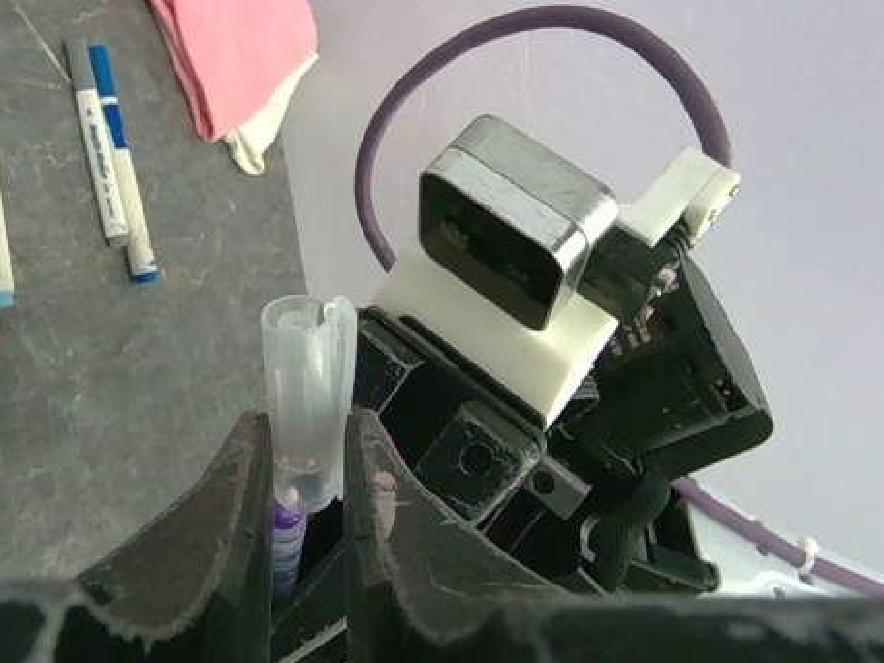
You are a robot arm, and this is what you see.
Side to side, the width of the pen cap seen at x=309, y=332 is about 0.014 meters.
The depth at the pen cap seen at x=309, y=332 is 0.134 meters.
